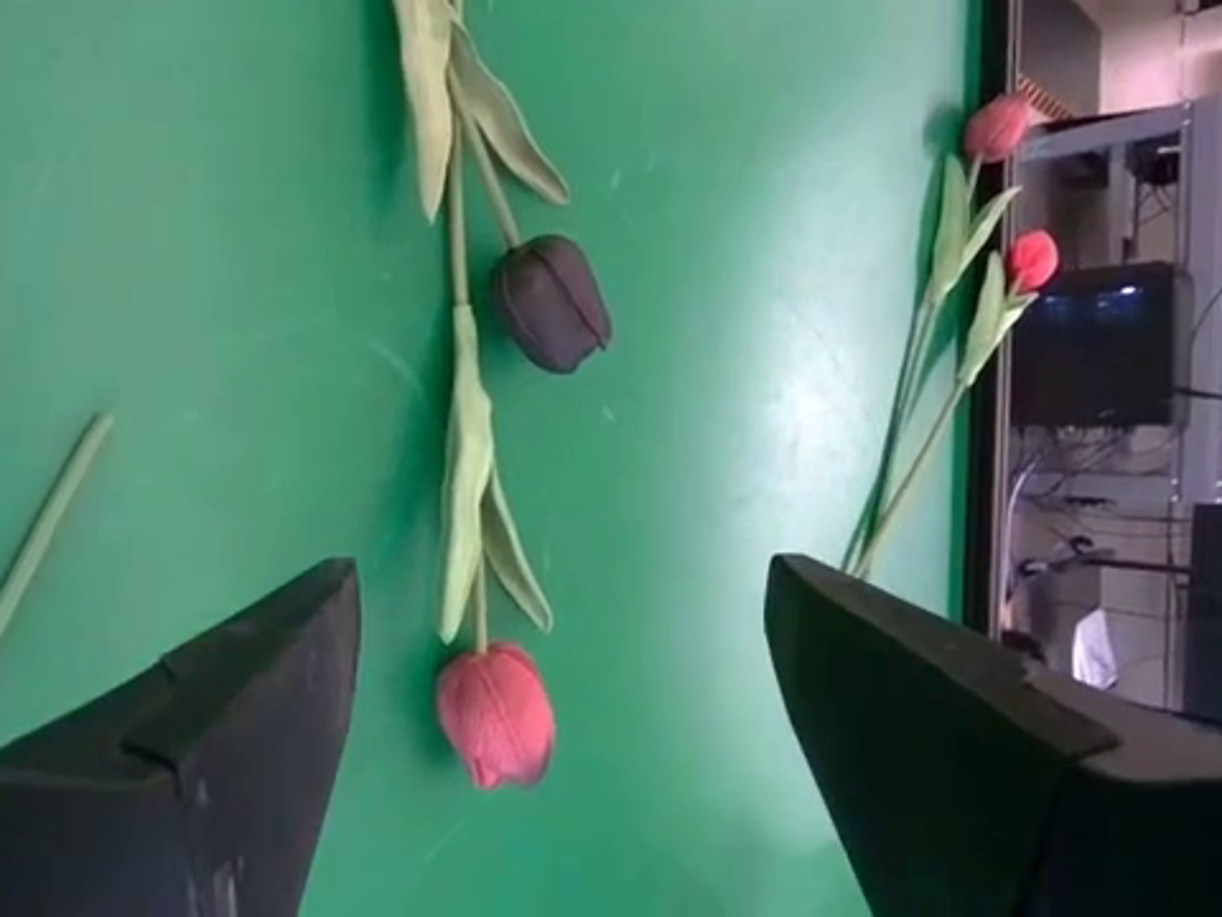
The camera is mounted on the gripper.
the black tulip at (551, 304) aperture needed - 33 millimeters.
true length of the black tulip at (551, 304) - 46 millimeters.
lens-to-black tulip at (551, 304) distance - 276 millimeters.
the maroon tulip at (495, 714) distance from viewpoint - 269 millimeters.
